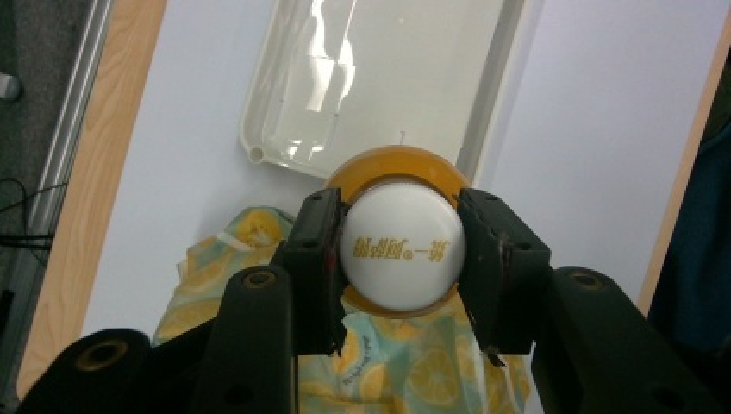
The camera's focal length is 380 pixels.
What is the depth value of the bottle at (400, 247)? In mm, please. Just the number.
93
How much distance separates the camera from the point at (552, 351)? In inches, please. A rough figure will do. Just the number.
3
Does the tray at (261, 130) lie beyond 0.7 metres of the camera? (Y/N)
N
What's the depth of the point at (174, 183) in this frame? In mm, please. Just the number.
371
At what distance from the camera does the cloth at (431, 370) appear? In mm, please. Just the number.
309
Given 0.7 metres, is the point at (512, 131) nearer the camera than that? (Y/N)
Y
